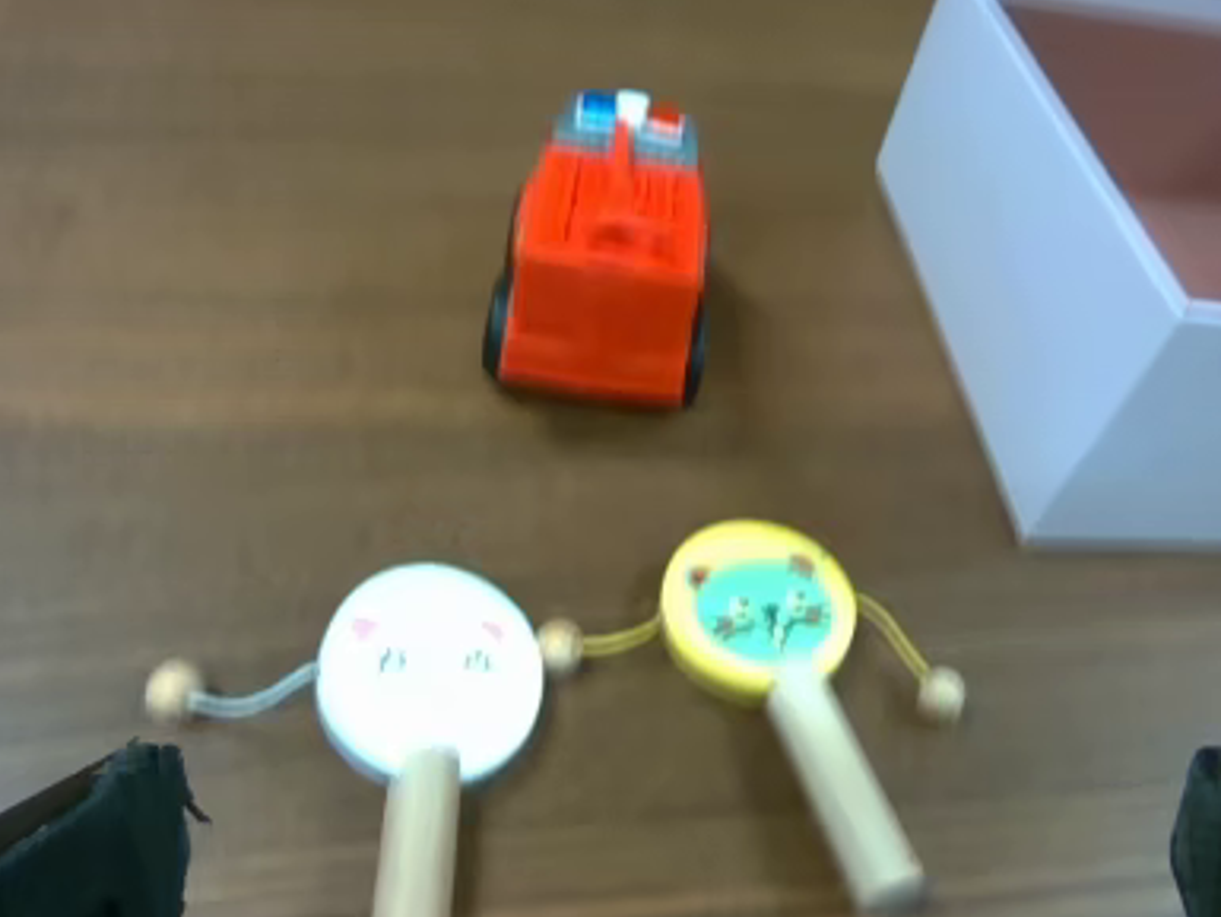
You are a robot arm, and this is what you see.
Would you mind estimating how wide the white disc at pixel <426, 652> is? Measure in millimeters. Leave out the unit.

48

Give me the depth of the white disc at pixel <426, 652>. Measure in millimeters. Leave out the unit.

227

